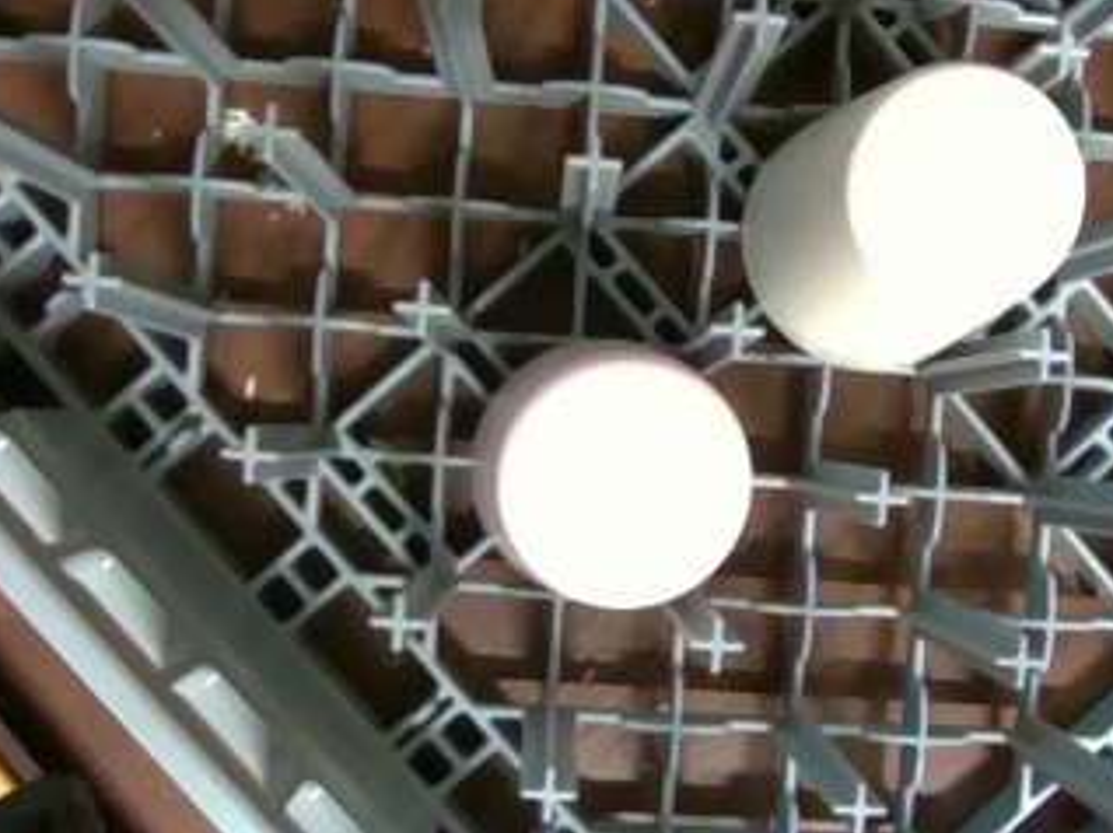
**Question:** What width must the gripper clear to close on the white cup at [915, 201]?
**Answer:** 6.0cm.

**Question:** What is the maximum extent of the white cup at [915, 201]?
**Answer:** 9.1cm.

